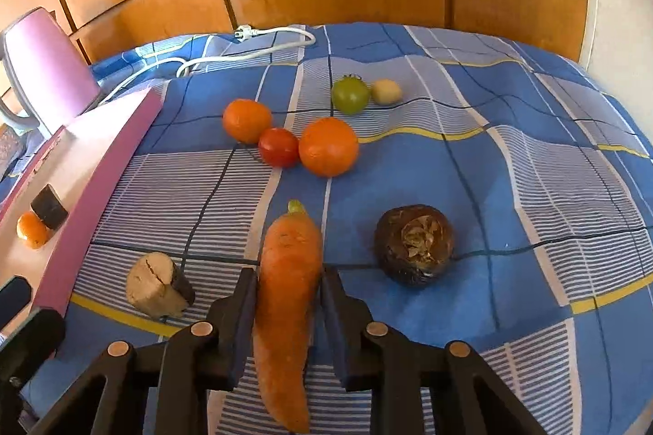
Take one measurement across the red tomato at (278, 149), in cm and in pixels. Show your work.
Actual span ≈ 2.7 cm
Opposite edges: (278, 128), (278, 167)
Span in the image = 167 - 128 = 39 px
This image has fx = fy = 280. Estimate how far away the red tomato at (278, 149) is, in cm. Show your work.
Distance = focal length · actual span / span in the image = 280 · 2.7 / 39 = 19.4 cm
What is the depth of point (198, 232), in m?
0.169
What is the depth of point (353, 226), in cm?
15.3
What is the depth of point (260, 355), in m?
0.104
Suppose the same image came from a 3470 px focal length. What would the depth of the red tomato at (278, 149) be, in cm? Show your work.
Distance = focal length · actual span / span in the image = 3470 · 2.7 / 39 = 240.2 cm
